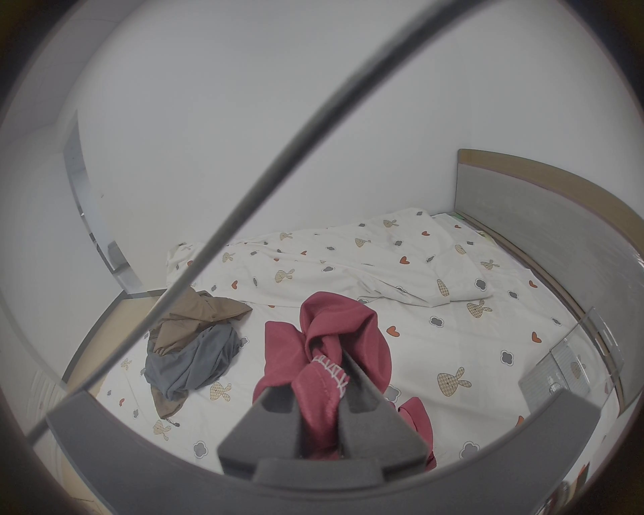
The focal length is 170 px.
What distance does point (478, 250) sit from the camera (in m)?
0.640

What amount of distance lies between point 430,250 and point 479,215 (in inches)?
20.31

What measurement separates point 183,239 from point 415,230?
1.511 metres

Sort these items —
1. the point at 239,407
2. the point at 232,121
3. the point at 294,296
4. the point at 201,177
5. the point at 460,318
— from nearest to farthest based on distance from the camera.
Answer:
the point at 239,407 → the point at 460,318 → the point at 294,296 → the point at 232,121 → the point at 201,177

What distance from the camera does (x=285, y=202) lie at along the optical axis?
97.2 cm

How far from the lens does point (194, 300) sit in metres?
0.507

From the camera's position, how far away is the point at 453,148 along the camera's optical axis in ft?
2.606

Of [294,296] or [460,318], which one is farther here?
[294,296]

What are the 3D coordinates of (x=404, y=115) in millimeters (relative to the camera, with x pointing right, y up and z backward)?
(450, 768, -721)

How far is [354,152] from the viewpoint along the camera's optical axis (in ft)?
2.746

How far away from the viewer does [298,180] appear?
2.981 ft

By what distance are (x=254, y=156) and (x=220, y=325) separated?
2.755 ft

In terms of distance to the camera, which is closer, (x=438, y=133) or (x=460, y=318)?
(x=460, y=318)

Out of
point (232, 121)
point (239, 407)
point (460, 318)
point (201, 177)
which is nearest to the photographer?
point (239, 407)

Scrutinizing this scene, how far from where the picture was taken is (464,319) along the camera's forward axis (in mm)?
415

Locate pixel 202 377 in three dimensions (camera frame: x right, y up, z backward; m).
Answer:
(-0.342, -0.343, -0.374)

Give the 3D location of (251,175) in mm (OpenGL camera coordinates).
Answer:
(-396, 463, -882)

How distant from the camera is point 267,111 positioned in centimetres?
70.8

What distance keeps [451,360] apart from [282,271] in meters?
0.637

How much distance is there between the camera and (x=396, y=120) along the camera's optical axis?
73.9 cm

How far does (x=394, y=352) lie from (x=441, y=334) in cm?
14.9

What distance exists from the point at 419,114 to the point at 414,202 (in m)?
0.522

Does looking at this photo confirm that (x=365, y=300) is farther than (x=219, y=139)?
No
